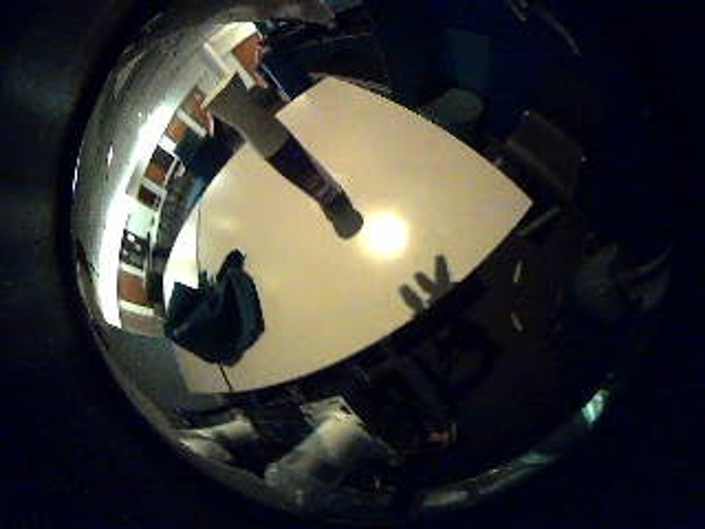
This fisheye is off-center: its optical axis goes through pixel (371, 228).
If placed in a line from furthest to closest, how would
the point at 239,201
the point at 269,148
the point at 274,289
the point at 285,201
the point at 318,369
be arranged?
the point at 239,201 → the point at 285,201 → the point at 274,289 → the point at 318,369 → the point at 269,148

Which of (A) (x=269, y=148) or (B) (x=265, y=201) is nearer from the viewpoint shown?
(A) (x=269, y=148)

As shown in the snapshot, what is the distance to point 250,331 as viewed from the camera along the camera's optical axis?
232 millimetres

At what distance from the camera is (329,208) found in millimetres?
297

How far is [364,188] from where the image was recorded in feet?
0.960

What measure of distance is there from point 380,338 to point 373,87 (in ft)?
4.793

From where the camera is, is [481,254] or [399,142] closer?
[481,254]

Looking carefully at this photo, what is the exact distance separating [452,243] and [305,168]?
225mm

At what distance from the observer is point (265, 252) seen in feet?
1.018

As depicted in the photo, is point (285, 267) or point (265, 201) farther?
point (265, 201)

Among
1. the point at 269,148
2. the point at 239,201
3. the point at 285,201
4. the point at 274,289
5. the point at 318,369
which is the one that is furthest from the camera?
the point at 239,201

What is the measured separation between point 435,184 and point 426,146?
86 millimetres

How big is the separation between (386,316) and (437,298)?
2.94 inches

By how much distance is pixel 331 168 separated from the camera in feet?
1.090

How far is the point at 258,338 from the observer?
24.7 centimetres

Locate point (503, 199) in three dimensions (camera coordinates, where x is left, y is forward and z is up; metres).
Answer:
(-0.206, 0.219, 0.036)

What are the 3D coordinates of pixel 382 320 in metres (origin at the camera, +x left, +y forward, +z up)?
(-0.011, 0.212, -0.139)

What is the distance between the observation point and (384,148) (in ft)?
1.026

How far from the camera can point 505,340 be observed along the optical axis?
2.245ft

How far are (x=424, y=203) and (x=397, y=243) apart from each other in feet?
0.247

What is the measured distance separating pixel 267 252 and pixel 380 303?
25.5 centimetres

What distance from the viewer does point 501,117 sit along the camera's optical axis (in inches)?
34.01

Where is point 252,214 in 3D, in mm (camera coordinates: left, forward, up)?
(315, 364, 19)
